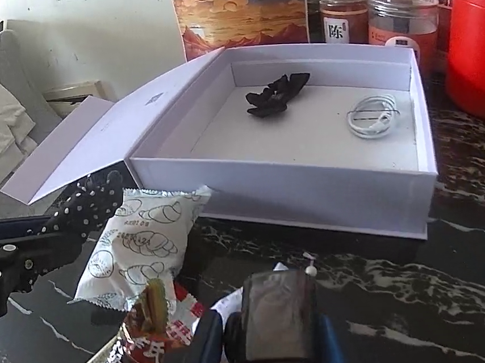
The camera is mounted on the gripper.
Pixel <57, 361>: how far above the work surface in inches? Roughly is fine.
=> It's 0 inches up.
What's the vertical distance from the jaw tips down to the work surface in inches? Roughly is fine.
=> The tips are 3 inches up.
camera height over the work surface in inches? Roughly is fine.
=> It's 8 inches up.
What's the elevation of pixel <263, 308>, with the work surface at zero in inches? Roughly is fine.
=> Its height is 4 inches.
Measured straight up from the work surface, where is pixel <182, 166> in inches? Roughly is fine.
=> Its height is 2 inches.
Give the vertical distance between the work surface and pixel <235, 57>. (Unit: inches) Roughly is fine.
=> Its height is 2 inches.
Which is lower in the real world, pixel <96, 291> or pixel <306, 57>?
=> It's pixel <96, 291>.
